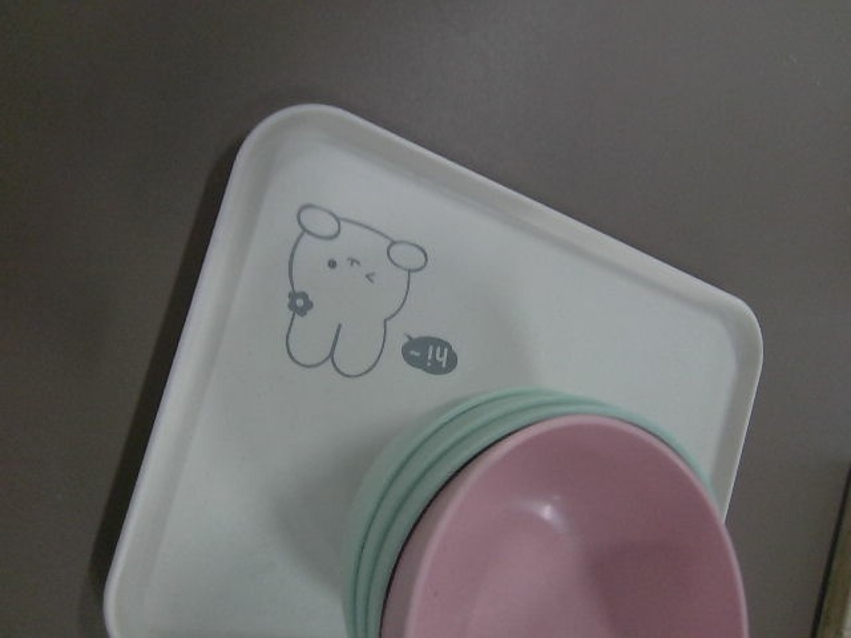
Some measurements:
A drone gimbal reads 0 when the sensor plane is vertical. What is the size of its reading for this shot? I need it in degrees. 64
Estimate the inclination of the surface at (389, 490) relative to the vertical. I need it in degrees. 7
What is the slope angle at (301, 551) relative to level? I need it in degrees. 2
